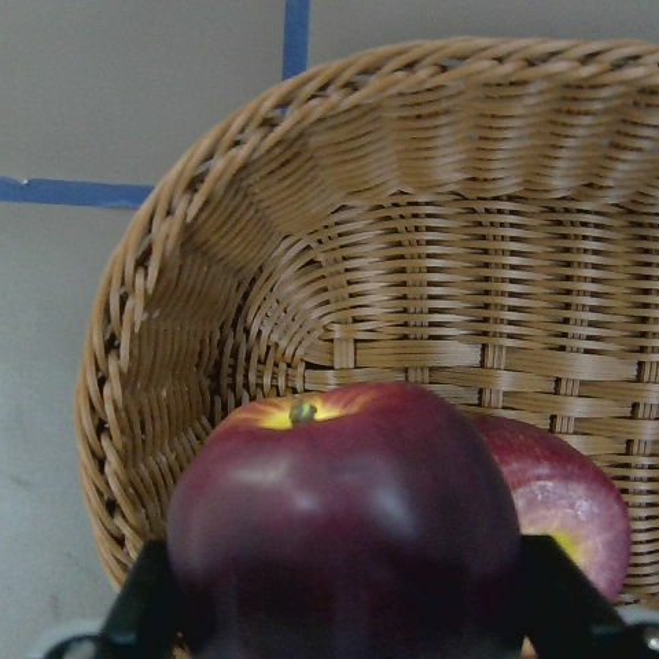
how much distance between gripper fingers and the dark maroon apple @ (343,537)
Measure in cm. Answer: 3.5 centimetres
